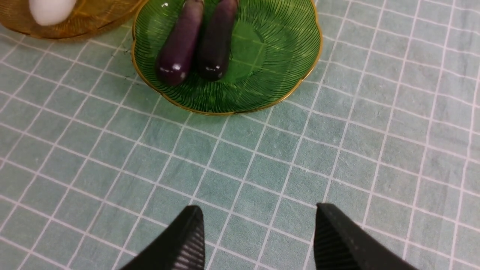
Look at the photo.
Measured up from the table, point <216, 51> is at 3.9 cm.
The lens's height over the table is 39.0 cm.
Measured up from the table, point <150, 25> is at 2.7 cm.
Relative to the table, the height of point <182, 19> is 3.6 cm.
